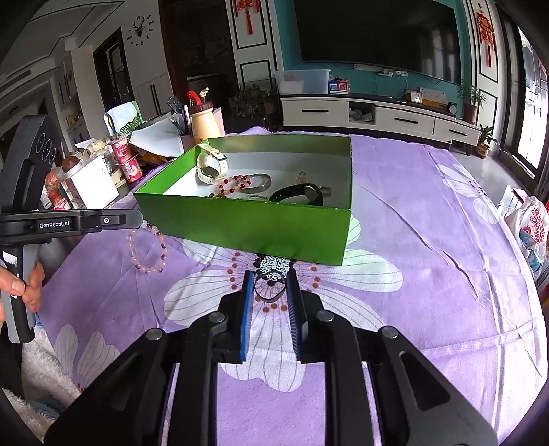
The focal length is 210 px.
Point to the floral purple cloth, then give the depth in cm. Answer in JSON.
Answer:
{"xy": [428, 274], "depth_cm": 17.9}

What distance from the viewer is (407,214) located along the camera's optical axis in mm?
257

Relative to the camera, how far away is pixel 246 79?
1.827 meters

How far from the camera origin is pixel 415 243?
0.217 m

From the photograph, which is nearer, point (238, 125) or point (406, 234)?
point (406, 234)

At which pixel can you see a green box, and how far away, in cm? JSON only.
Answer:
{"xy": [247, 226], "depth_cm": 21.1}

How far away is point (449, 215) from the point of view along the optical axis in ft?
0.790

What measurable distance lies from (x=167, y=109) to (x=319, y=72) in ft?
6.481

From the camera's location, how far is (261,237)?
0.708 feet

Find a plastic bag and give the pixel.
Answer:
(528,223)

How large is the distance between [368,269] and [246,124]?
5.961 ft

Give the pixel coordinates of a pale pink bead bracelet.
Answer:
[148, 247]

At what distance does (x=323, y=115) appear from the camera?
1.647m

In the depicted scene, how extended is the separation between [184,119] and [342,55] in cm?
177.7

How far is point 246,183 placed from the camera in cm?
35.5

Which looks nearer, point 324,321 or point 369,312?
point 324,321

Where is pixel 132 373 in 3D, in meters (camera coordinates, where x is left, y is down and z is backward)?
(0.044, 0.048, -0.043)

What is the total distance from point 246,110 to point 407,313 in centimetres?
211.5

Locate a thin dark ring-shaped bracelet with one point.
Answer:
(269, 288)

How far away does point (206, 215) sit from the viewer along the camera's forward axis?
0.221 m

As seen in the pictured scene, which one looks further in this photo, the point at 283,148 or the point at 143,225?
the point at 283,148

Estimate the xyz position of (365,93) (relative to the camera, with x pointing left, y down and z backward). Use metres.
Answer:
(-0.915, -1.260, -1.626)
